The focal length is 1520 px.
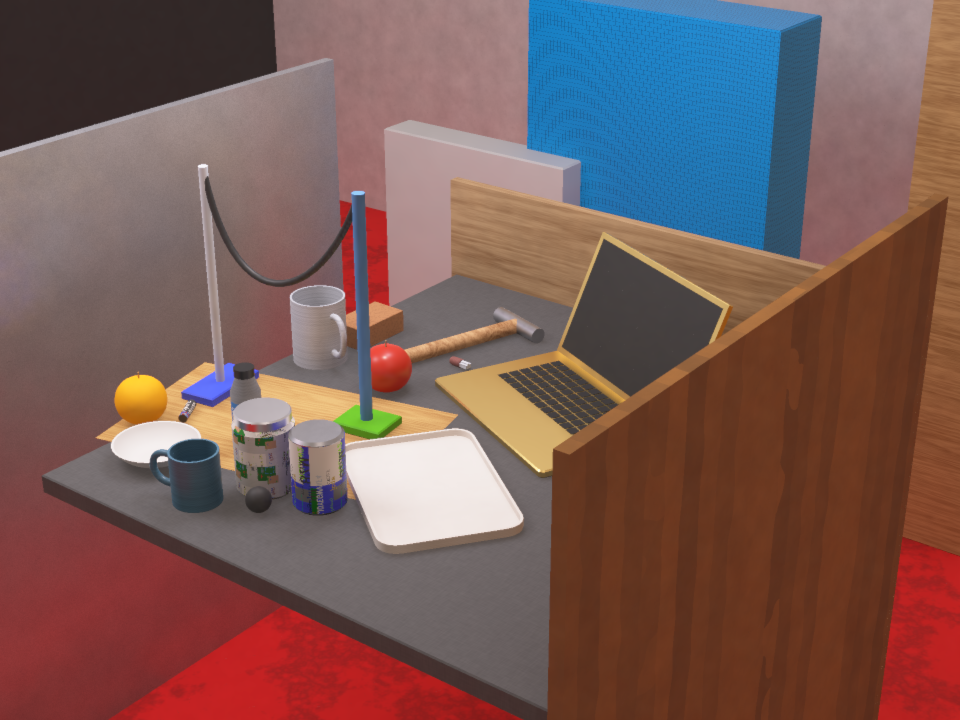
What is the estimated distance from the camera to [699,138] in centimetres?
321.4

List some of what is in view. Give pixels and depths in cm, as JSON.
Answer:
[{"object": "can", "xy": [318, 467], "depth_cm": 199.2}, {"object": "jar", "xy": [262, 445], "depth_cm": 202.2}]

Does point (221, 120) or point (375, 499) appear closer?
point (375, 499)

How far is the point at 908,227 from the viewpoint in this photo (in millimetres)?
2093

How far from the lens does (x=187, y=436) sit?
219.9cm

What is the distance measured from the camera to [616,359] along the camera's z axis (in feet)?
7.687

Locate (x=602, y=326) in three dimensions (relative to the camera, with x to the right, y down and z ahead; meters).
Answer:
(0.192, -0.052, 2.386)

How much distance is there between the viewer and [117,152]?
8.133 feet

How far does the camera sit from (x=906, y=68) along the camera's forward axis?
13.244 ft

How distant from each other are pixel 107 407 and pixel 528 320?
736 mm

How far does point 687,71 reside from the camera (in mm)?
3177

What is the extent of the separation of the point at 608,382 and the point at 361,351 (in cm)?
40.3

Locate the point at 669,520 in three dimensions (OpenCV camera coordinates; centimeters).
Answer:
(21.4, 18.1, 171.8)

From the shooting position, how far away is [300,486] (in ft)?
6.601

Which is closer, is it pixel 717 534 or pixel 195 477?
pixel 717 534

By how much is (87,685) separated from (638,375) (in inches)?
46.74

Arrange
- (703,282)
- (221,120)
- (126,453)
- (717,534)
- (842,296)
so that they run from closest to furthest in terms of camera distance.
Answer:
(717,534)
(842,296)
(126,453)
(703,282)
(221,120)

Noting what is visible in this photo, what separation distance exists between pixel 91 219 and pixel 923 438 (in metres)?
1.806
